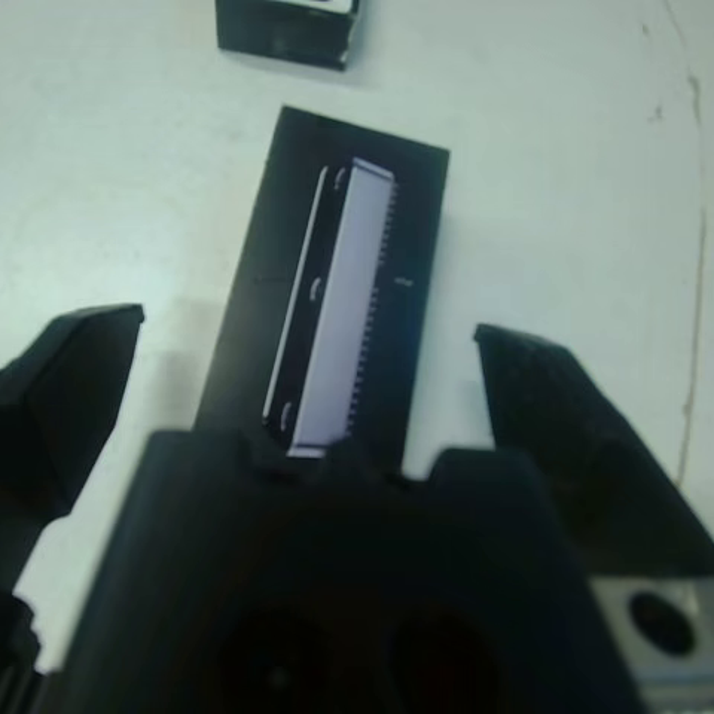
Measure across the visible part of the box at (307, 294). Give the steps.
Actual span ≈ 5.3 cm
Opposite edges: (235, 275), (422, 326)
Apparent span = sqrt((422 - 235)^2 + (326 - 275)^2) = 194 px
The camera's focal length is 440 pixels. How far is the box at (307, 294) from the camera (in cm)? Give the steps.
Distance from the camera = focal length * actual span / apparent span = 440 * 5.3 / 194 = 12.0 cm
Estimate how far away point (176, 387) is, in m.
0.135
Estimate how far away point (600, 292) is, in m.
0.161
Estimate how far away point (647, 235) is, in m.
0.170
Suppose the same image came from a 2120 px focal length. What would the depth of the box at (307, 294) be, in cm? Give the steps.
Distance from the camera = focal length * actual span / apparent span = 2120 * 5.3 / 194 = 57.9 cm
